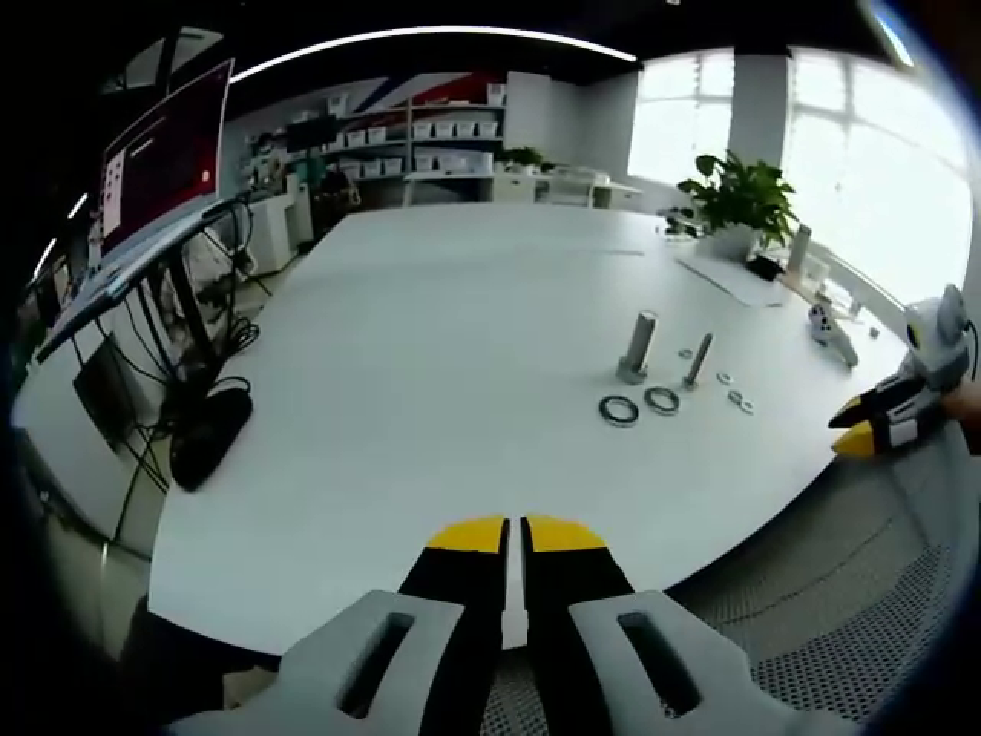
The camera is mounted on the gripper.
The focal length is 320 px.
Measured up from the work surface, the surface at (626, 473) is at 0 cm.
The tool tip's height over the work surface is 7 cm.
